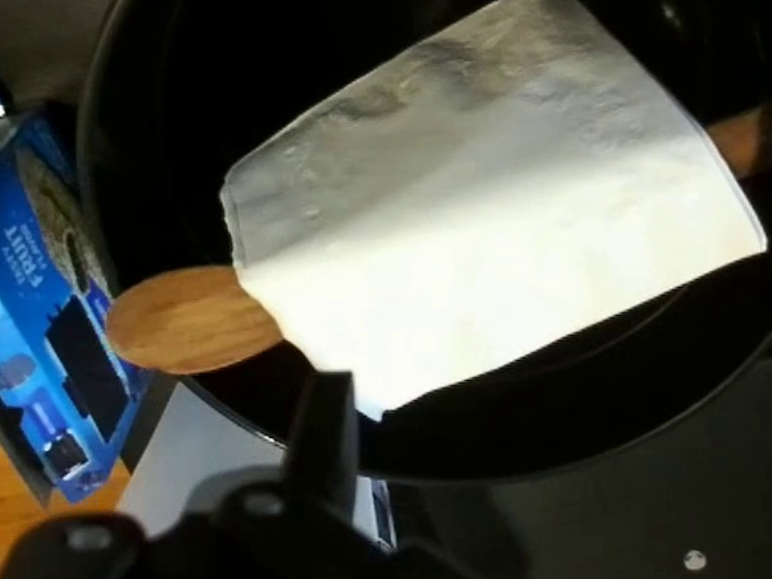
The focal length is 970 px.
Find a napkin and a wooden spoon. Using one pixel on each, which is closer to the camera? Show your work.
Napkin: pixel (492, 205), depth ≈ 32.6 cm
Wooden spoon: pixel (193, 320), depth ≈ 36.9 cm
Compare the depths: 32.6 < 36.9
Answer: napkin
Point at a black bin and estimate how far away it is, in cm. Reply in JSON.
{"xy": [219, 32], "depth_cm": 41.3}
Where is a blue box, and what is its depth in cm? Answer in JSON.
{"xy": [11, 312], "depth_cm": 54.7}
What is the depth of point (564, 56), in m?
0.357
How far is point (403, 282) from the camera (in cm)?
33.7
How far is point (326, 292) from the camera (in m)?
0.342
